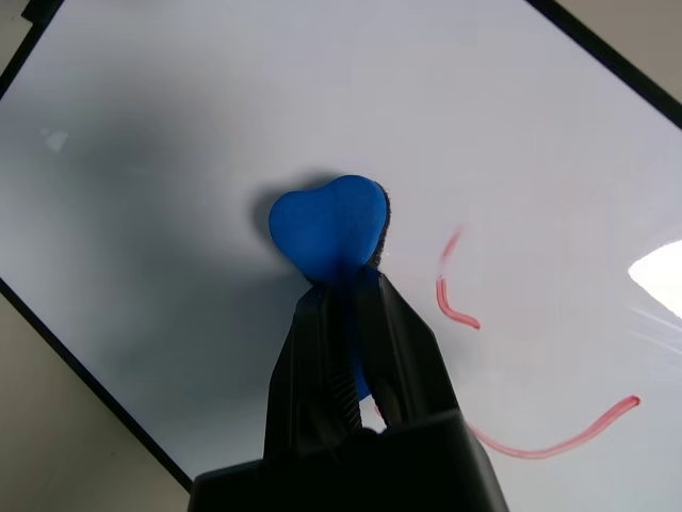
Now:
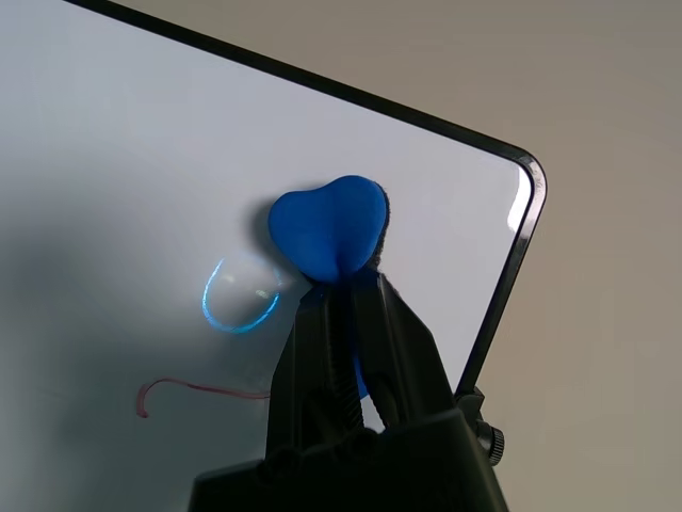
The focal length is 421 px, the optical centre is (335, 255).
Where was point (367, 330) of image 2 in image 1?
on the gripper
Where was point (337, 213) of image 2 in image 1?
moved
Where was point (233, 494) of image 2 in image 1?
on the gripper
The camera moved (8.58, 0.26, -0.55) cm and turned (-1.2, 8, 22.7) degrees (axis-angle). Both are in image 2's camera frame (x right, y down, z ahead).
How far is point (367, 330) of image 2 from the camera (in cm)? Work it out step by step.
In image 1: it moves with the camera, so can't triangulate
Estimated depth ≈ 9.5 cm
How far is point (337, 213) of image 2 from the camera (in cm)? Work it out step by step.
In image 1: it moved, so can't triangulate
Estimated depth ≈ 13.3 cm
